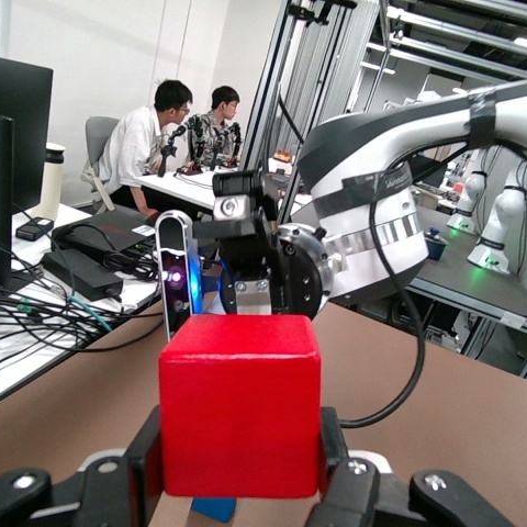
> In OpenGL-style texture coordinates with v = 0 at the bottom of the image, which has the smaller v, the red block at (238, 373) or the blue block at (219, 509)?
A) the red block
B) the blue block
B)
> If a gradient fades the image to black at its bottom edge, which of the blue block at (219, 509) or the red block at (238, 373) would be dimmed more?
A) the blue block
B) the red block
A)
